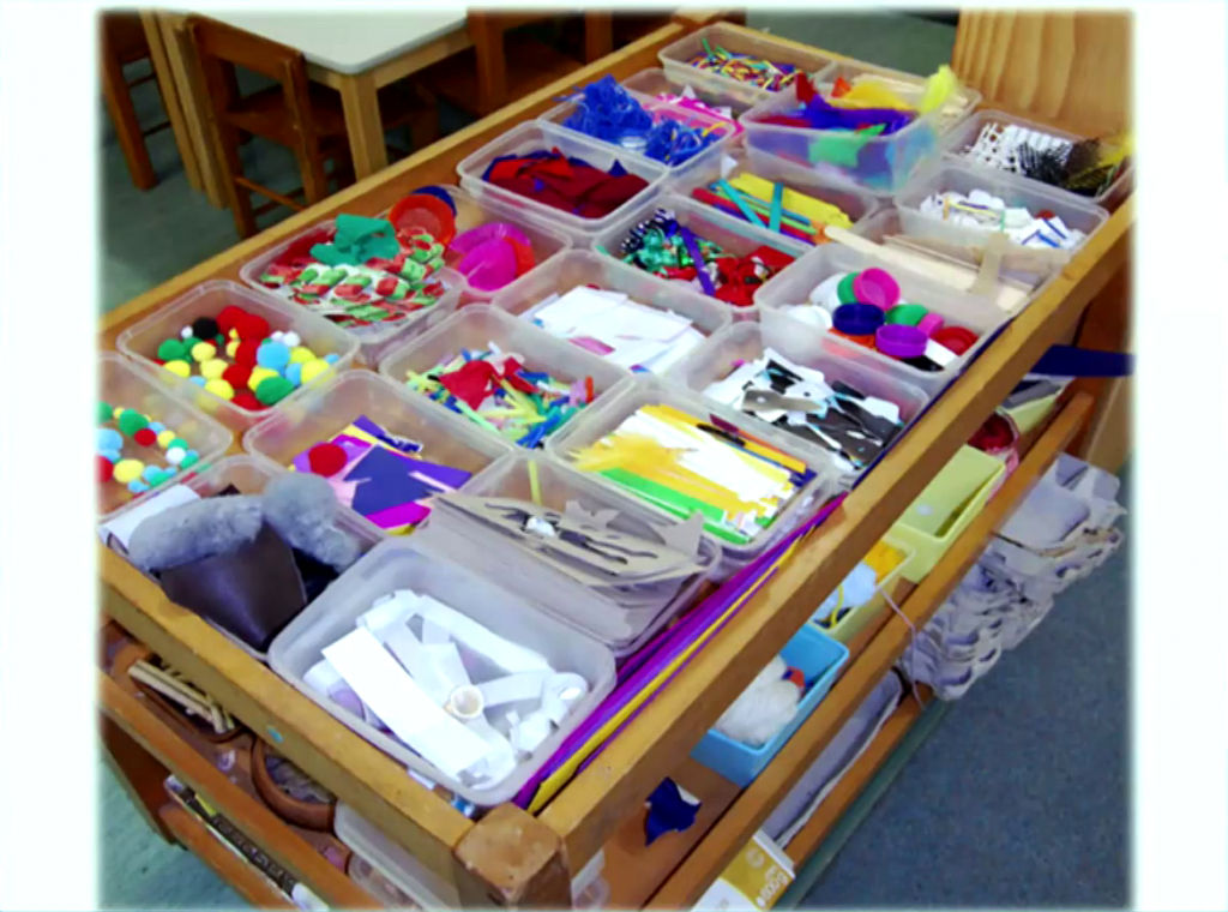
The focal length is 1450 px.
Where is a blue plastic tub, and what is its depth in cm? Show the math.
Position in the image: (819, 681)
Edge pixels: (721, 774), (835, 641)
Apparent size = √((835 − 721)² + (774 − 641)²) = 175 px
Physical size ≈ 13.3 cm
Distance from the camera = focal length × physical size / apparent size = 1450 × 13.3 / 175 = 110.2 cm
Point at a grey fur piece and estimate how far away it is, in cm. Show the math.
Position in the image: (196, 531)
Edge pixels: (128, 552), (263, 510)
Apparent size = √((263 − 128)² + (552 − 510)²) = 141 px
Physical size ≈ 8.4 cm
Distance from the camera = focal length × physical size / apparent size = 1450 × 8.4 / 141 = 86.4 cm
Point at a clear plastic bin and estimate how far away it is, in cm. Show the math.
Position in the image: (463, 600)
Edge pixels: (308, 607), (606, 694)
Apparent size = √((606 − 308)² + (694 − 607)²) = 310 px
Physical size ≈ 18.8 cm
Distance from the camera = focal length × physical size / apparent size = 1450 × 18.8 / 310 = 87.9 cm
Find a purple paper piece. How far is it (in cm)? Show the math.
Position in the image: (667, 654)
Edge pixels: (515, 802), (844, 495)
Apparent size = √((844 − 515)² + (802 − 495)²) = 450 px
Physical size ≈ 26.7 cm
Distance from the camera = focal length × physical size / apparent size = 1450 × 26.7 / 450 = 86.0 cm
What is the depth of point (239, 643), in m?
0.847
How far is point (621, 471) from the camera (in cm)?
97.9
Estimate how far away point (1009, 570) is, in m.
1.389
